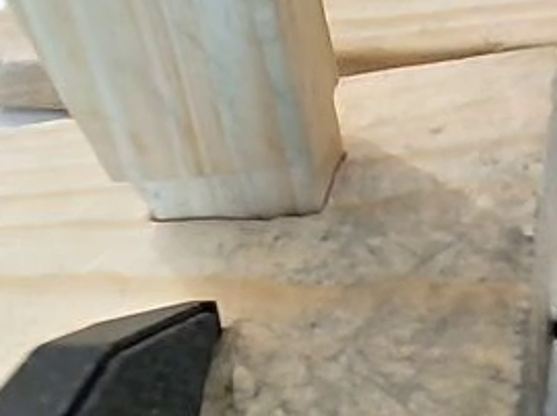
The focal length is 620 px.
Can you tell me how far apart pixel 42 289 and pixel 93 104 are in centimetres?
4.3

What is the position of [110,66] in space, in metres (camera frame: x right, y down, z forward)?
(-0.026, -0.022, 0.108)

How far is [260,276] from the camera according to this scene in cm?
10.8

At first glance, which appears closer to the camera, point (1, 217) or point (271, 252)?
point (271, 252)

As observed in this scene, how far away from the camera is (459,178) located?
0.336 feet

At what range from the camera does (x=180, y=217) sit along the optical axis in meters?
0.13

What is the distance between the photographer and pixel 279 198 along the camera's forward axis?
0.11 metres

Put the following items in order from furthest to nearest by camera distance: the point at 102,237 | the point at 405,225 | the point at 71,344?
the point at 102,237
the point at 405,225
the point at 71,344

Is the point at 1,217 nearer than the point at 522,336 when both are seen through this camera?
No

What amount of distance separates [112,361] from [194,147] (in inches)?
1.91

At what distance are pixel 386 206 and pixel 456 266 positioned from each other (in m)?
0.02

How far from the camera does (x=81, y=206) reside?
146 mm

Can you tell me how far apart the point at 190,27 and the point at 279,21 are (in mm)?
13

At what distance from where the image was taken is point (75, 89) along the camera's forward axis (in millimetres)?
113

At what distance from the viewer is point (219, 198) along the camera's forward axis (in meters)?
0.12

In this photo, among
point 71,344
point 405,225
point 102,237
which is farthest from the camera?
point 102,237

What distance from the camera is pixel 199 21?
0.10m

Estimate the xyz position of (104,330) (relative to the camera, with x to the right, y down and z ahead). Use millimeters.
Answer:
(-22, 16, 83)

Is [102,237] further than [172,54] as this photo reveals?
Yes

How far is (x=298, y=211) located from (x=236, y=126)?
1.8cm

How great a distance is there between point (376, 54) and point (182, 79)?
2.16 inches

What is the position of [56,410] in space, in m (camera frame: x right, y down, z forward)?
(-0.022, 0.021, 0.065)

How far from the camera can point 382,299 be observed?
3.70 inches
